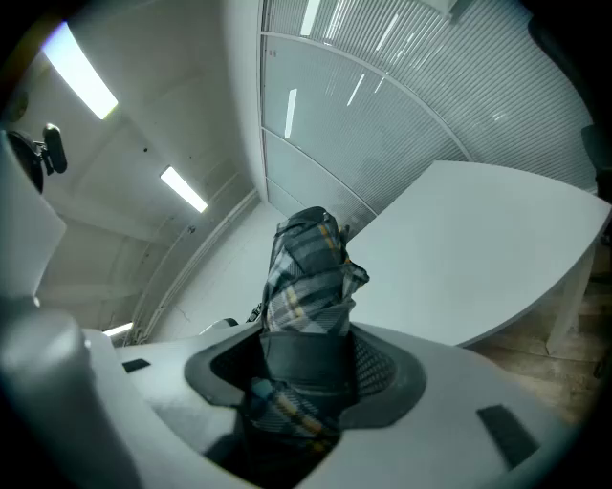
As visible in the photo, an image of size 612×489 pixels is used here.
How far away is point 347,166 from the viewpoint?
126.6 cm

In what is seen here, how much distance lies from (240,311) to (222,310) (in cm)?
41.9

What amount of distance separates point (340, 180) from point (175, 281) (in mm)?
3495

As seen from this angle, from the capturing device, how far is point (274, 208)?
3.393m

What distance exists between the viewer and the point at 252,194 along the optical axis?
117.98 inches

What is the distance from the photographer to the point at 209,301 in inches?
109.27

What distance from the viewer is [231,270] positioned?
117.94 inches

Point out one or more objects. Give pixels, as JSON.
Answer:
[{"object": "dark band", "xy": [304, 349]}, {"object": "umbrella", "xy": [310, 264]}]

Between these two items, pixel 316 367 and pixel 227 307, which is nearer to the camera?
pixel 316 367

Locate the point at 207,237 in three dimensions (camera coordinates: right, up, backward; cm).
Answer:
(-242.6, 20.2, -316.6)

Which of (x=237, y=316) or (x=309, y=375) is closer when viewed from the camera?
(x=309, y=375)

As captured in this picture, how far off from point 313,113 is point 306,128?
0.190 m

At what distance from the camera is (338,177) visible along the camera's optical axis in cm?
145.0

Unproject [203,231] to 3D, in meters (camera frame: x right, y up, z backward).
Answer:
(-2.414, 0.330, -2.998)

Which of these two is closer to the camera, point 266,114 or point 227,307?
point 266,114

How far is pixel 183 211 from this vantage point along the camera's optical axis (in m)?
2.437

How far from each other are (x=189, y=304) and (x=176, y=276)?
86.4cm

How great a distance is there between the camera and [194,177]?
221.5 cm
